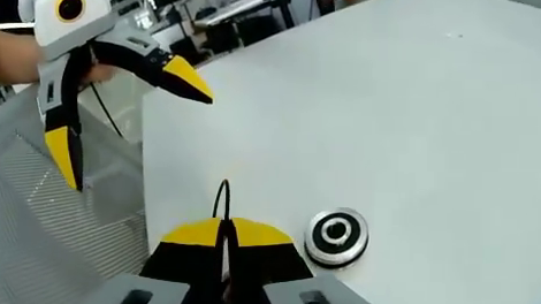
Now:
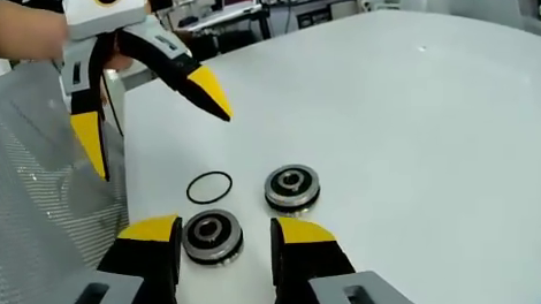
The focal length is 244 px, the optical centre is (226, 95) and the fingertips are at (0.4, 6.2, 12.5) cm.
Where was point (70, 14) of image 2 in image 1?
[40, 36]
